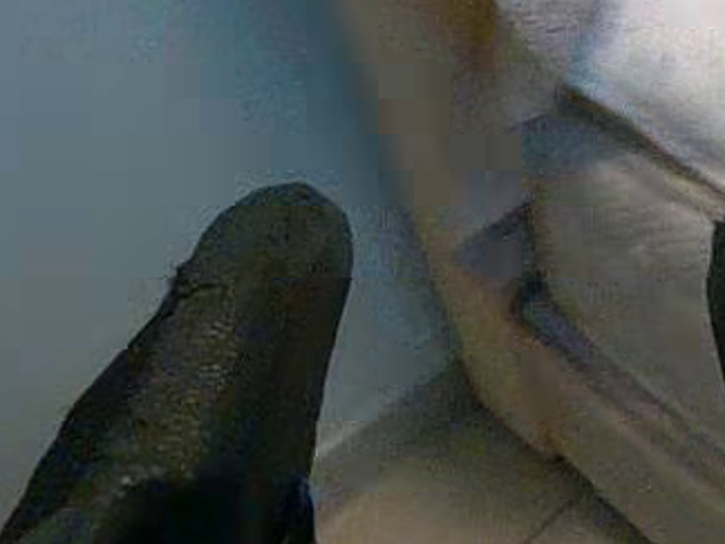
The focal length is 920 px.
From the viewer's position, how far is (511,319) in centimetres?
82.4

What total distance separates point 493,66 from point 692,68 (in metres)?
0.115

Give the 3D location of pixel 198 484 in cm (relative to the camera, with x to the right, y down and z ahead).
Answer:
(-1.1, 1.4, 6.3)

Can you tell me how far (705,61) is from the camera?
47.8 cm

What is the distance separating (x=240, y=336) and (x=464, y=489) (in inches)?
37.64

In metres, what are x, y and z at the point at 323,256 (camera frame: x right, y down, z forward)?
(-0.004, -0.002, 0.092)

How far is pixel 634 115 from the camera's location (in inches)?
20.24

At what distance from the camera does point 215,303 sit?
0.252 ft

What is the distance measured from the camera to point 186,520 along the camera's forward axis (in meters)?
0.064

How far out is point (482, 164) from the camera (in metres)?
0.660

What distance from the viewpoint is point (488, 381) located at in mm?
969

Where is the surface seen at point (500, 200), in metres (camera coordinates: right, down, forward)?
(0.104, -0.054, 0.679)

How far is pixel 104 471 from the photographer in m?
0.064

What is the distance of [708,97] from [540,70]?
9.4 cm

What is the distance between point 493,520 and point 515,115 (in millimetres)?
551

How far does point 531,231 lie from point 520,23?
0.837 ft

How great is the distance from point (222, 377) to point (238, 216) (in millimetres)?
28

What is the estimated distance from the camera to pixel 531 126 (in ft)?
1.955
